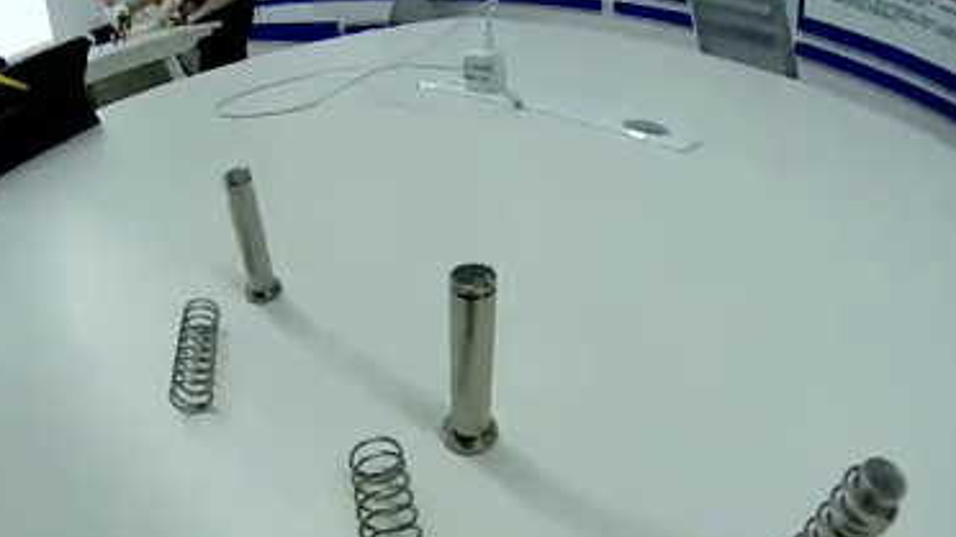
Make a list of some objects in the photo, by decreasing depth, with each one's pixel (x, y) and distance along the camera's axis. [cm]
- metal pin: [263, 283], 22.7 cm
- metal pin: [469, 427], 15.5 cm

